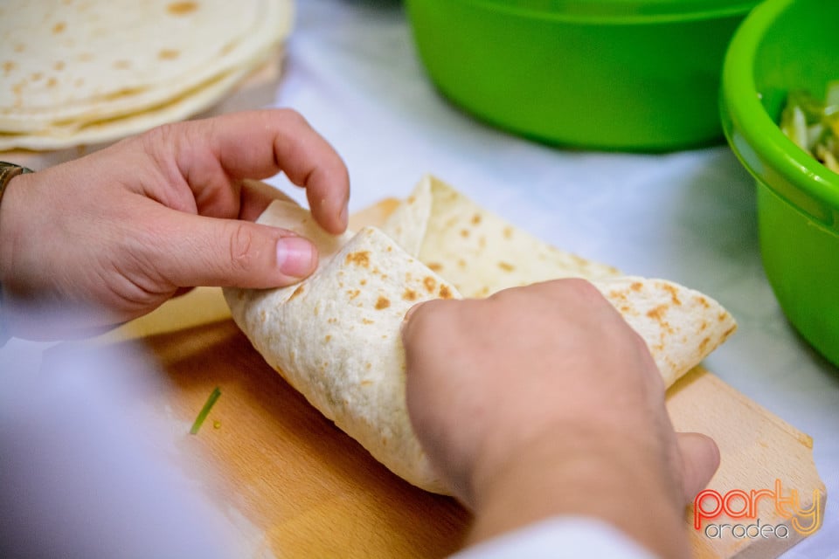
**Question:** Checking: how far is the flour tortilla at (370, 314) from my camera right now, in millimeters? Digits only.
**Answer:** 474

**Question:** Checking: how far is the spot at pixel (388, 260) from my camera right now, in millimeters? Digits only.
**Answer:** 486

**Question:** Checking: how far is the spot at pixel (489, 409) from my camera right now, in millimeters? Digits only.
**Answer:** 394

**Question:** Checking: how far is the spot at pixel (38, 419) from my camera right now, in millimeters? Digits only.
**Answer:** 497

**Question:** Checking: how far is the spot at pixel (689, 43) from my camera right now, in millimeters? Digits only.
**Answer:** 603

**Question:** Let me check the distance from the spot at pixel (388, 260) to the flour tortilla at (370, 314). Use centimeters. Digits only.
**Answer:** 2.6

